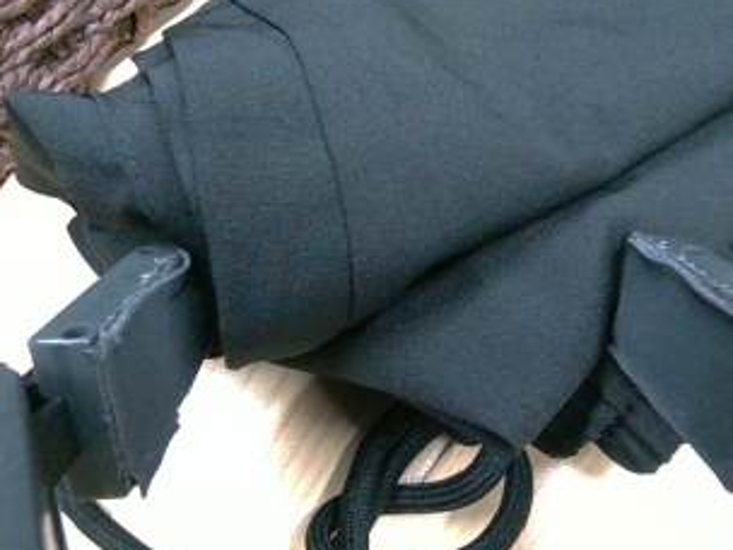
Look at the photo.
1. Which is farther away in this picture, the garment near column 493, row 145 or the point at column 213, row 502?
the point at column 213, row 502
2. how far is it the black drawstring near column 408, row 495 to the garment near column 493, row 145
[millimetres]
about 65 mm
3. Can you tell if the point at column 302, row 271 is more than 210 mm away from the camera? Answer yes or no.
no
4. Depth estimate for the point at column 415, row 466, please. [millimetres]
about 102 mm
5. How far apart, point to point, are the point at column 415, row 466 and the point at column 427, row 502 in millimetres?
about 7 mm
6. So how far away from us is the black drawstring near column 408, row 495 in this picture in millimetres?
about 97 mm
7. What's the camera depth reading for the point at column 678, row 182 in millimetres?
about 98 mm
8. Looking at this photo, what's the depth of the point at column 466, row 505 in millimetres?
about 108 mm
